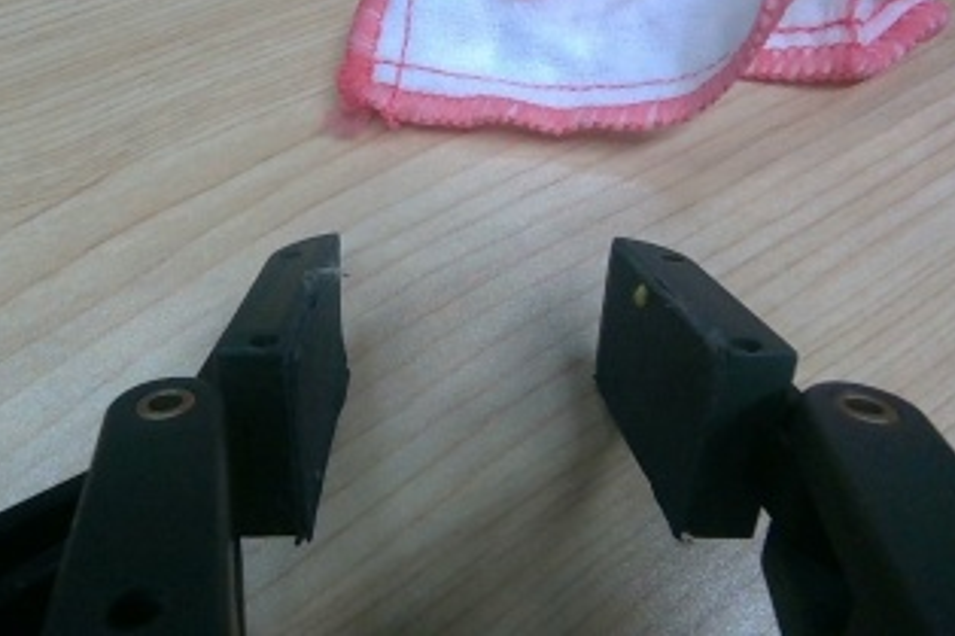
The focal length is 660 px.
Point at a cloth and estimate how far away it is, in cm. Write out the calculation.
Position in the image: (582, 16)
Endpoints: (357, 19), (944, 19)
Size in the image = 944 - 357 = 587 px
True size ≈ 12.3 cm
Distance = focal length · true size / size in the image = 660 · 12.3 / 587 = 13.8 cm
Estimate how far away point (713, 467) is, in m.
0.072
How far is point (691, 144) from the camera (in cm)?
13.4
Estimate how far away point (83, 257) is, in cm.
12.0
